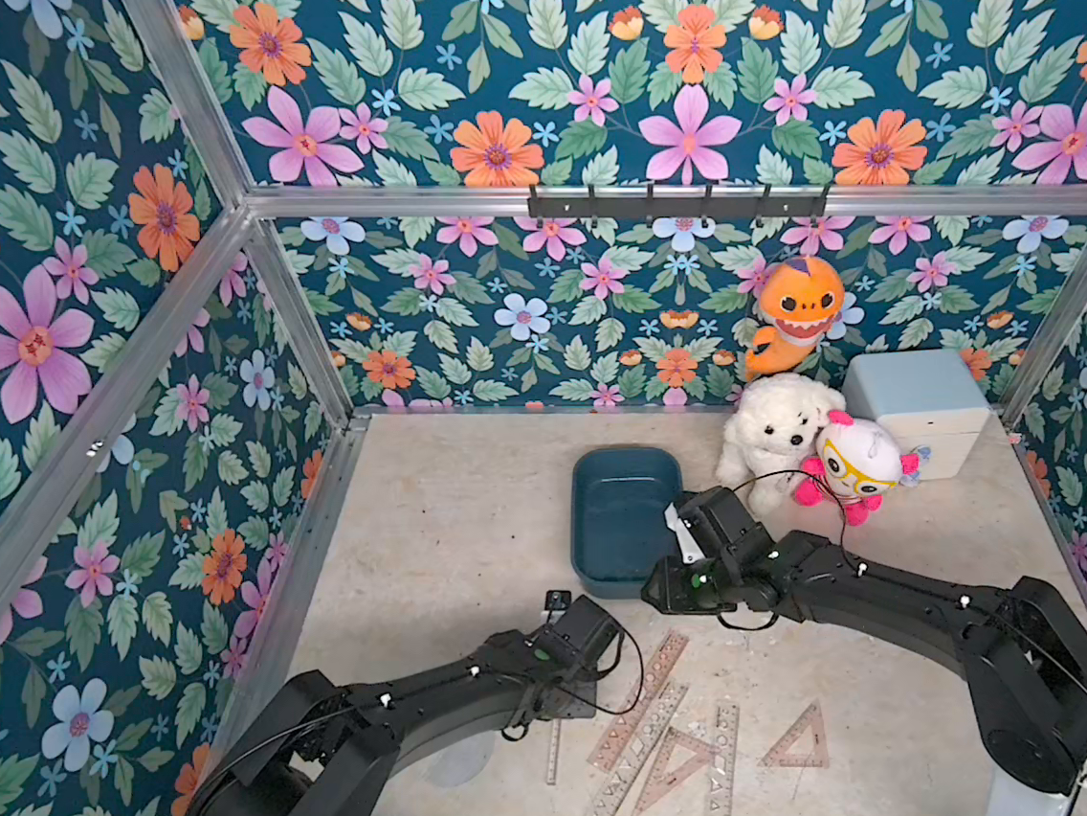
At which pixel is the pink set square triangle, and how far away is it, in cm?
(681, 756), 86.1 cm
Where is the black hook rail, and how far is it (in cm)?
(591, 207), 93.5 cm
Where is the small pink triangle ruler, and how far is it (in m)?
(804, 744), 0.873 m
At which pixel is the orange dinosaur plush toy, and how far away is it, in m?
(803, 297), 0.983 m
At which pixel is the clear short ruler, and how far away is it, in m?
(724, 739), 0.873 m
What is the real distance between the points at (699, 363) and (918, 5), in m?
0.570
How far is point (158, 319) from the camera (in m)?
0.782
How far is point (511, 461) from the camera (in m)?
1.163
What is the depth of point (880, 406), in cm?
101.6
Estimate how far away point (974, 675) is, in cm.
49.4
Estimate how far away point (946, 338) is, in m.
1.159
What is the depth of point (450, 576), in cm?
102.5
